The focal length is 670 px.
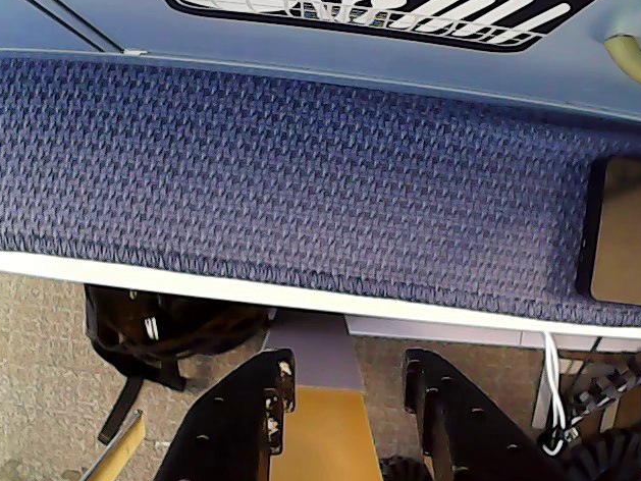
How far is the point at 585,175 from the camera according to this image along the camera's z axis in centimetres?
31.5

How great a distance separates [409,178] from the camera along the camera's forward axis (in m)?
0.314

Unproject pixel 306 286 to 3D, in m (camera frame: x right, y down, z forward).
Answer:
(-0.007, 0.022, 0.325)

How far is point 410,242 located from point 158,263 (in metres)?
0.122

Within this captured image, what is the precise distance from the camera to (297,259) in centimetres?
32.0

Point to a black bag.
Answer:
(167, 331)

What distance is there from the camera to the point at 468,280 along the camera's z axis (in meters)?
0.323

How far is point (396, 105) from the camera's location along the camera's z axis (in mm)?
311

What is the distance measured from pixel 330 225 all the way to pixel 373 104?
60 mm

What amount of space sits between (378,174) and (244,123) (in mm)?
67

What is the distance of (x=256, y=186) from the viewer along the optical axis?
0.315m

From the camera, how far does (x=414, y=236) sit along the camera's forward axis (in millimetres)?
319

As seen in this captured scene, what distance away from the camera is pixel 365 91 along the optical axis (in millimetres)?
306

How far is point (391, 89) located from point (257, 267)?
0.106m

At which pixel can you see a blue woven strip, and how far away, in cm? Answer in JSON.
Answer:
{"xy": [299, 176], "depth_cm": 31.4}

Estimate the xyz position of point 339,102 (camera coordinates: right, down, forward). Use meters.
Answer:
(0.009, -0.064, 0.310)
